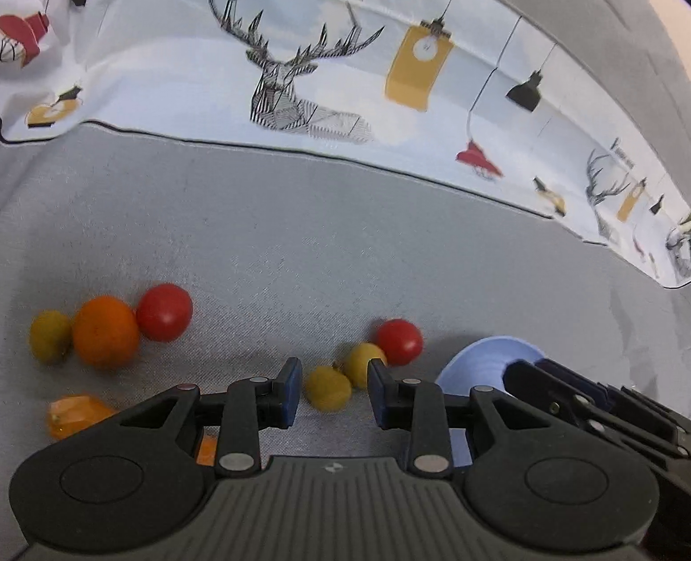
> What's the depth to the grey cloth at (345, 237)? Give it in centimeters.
around 24.4 centimeters
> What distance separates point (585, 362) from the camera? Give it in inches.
around 12.0 inches
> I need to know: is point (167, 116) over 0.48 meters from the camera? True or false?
false
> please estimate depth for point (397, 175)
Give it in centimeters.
around 29.8 centimeters
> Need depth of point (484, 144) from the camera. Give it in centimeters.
around 39.2 centimeters
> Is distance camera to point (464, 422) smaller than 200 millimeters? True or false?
true
